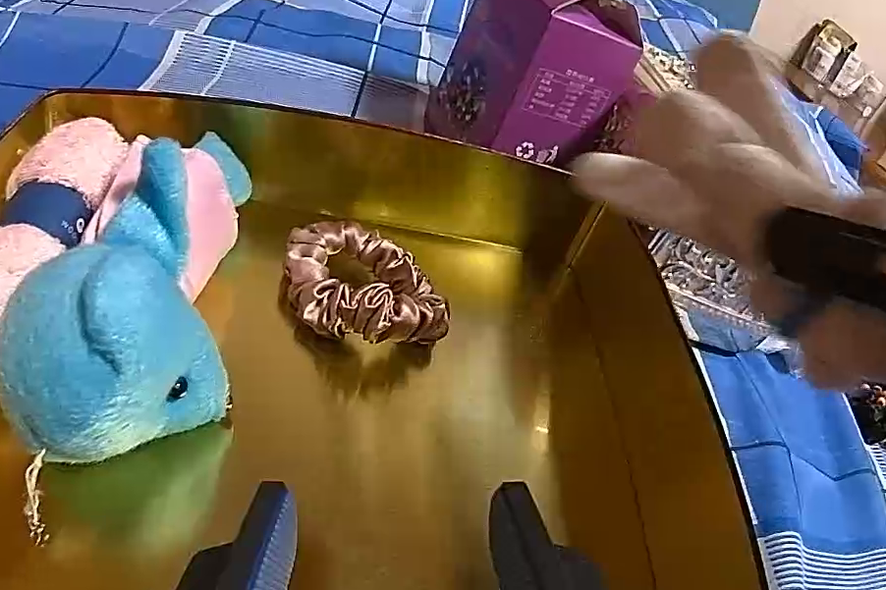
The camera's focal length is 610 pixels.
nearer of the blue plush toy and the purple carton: The blue plush toy
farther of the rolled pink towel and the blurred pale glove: The rolled pink towel
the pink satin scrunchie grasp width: 2.3 inches
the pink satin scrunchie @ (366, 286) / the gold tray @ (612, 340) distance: 4.4 inches
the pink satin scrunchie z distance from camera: 9.5 inches
